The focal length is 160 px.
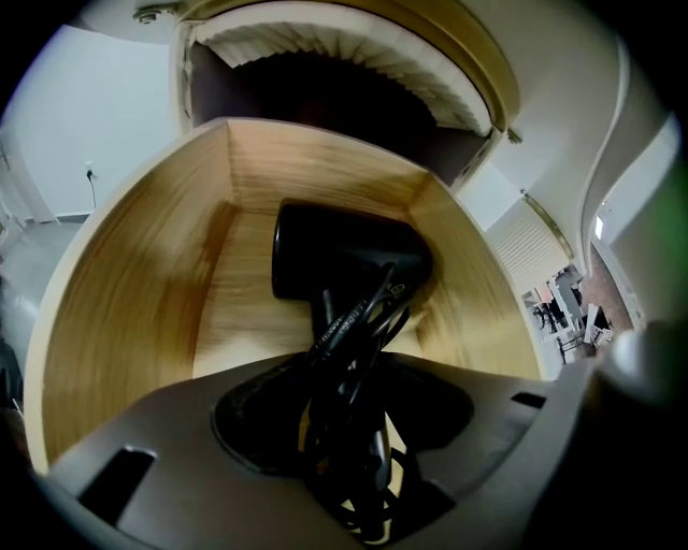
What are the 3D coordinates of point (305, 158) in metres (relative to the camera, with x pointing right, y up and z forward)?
(-0.032, 0.098, 0.117)

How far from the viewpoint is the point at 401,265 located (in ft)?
0.35

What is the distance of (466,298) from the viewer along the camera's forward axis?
4.01 inches

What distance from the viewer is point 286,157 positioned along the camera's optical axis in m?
0.11

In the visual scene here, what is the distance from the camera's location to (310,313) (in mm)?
124

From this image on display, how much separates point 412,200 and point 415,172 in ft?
0.10

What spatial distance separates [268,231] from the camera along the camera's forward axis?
0.15 m

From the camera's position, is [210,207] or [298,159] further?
[298,159]

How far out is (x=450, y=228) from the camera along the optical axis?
0.12 m

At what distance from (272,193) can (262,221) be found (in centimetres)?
3.0

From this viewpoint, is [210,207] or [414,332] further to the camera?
[414,332]

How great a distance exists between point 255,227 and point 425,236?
16.6cm

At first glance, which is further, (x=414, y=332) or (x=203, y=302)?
(x=414, y=332)

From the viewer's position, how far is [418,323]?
146 mm

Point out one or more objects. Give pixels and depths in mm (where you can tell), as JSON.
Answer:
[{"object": "open wooden drawer", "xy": [141, 291]}, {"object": "hair dryer", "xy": [344, 263], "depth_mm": 96}]

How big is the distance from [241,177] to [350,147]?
0.328ft

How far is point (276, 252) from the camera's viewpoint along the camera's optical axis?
8.5 centimetres

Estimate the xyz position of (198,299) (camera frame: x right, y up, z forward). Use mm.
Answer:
(-103, -17, 91)
